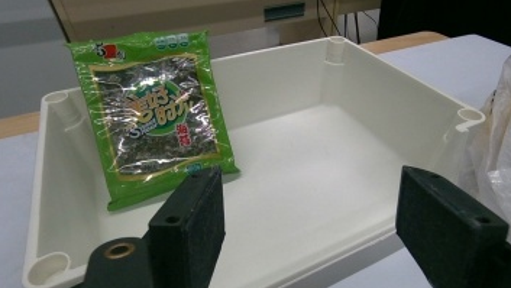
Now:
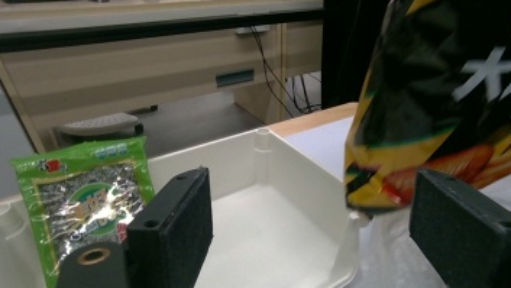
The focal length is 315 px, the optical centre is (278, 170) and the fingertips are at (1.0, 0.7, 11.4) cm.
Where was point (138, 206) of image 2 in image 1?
[200, 108]
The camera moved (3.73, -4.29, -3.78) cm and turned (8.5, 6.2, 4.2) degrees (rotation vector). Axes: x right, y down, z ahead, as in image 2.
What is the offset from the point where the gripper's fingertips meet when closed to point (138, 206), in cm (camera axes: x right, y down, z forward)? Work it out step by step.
In image 1: (200, 108)
Lens distortion: small
Without the rotation = (200, 108) rotated by (-8.5, -6.2, -4.2) degrees = (162, 161)
Parallax in y = 161 - 206 = -45 px
Pixels from centre = 161 - 170 = -9 px
Depth = (focal length · move down - pixels from centre · move ahead) / parallax = (315 · (-4.29) - (-9) · (-3.78)) / (-45) = (-1351.35 - 34.02) / (-45) = -1385.37 / (-45) = 30.8 cm
Right of the camera ≈ -13.8 cm
Down from the camera ≈ 3.5 cm
From the fingertips = (right, down, depth) - fingertips = (-13.8, 3.5, 30.8) - (1.0, 0.7, 11.4) = (-14.8, 2.8, 19.4) cm
Between the fingers? no
